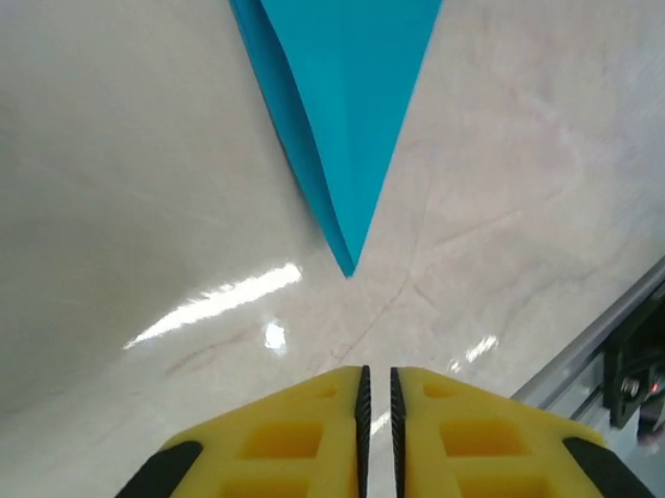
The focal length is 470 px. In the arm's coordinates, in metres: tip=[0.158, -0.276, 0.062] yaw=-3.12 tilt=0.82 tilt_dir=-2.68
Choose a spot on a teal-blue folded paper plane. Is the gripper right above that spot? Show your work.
Teal-blue folded paper plane: pixel (348, 43)
Where the gripper would land: (251, 324)
Gap right in the image: about 0.034 m
Gap up in the image: about 0.078 m
Image right, in the arm's axes = (cos(yaw), sin(yaw)) = (cos(-3.12), sin(-3.12)) = (-1.000, -0.022)
Image up, in the arm's axes = (-sin(yaw), cos(yaw)) = (0.022, -1.000)
Move = gap right * image right + gap up * image up = 0.034 * (-1.000, -0.022) + 0.078 * (0.022, -1.000) = (-0.032, -0.079) m
Target = tip + move = (0.158, -0.276) + (-0.032, -0.079) = (0.126, -0.355) m
Distance to move = sqrt((-0.032)^2 + (-0.079)^2) = 0.085 m
Lined up (within 0.02 m)? 0.085 >= 0.02, so no
